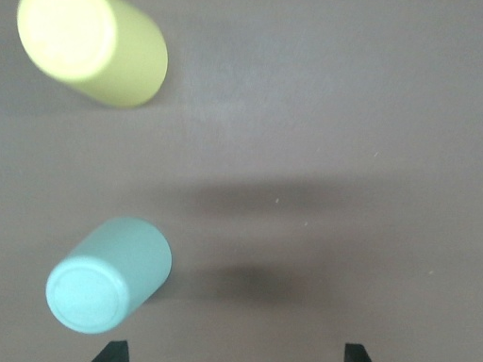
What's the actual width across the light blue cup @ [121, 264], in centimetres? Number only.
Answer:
6.1
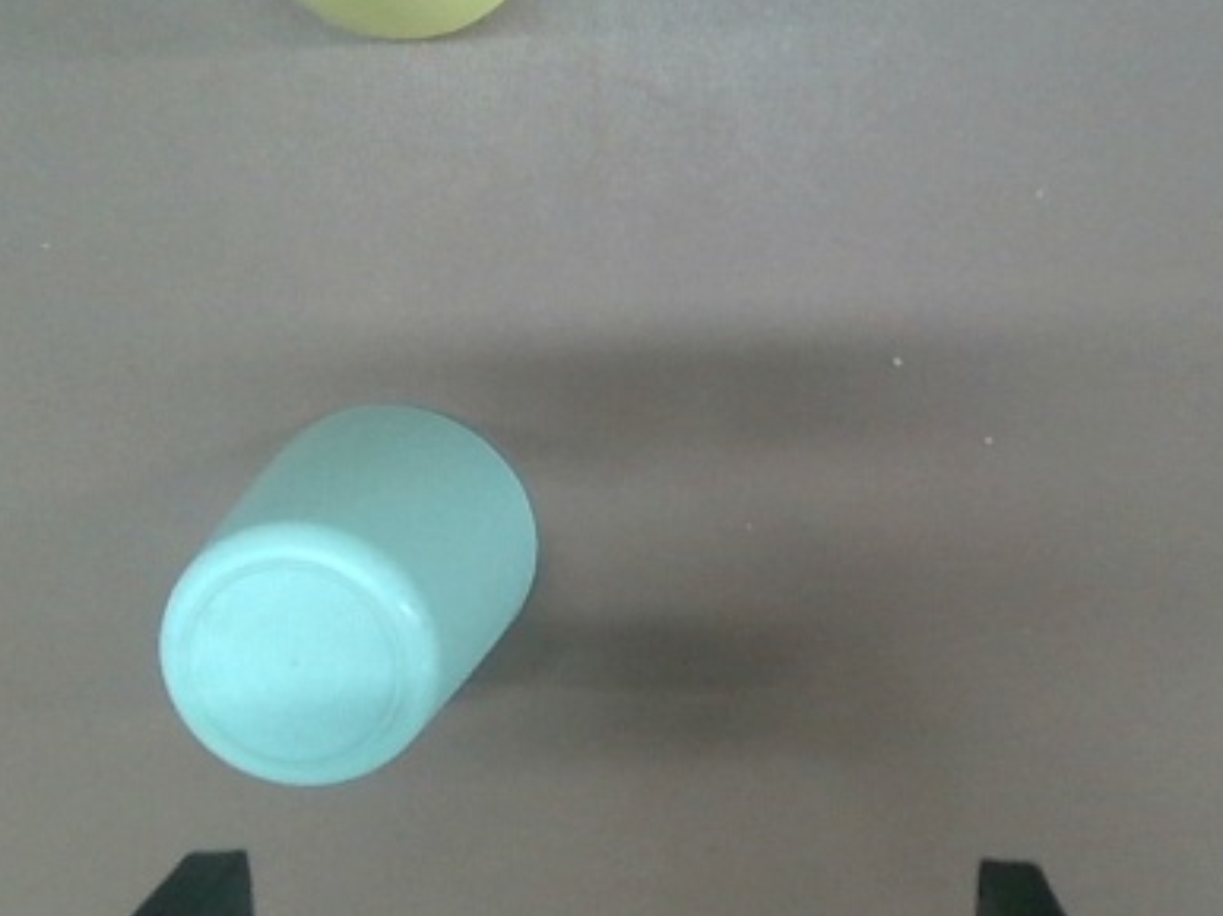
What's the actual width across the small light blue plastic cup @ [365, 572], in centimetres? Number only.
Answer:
5.9
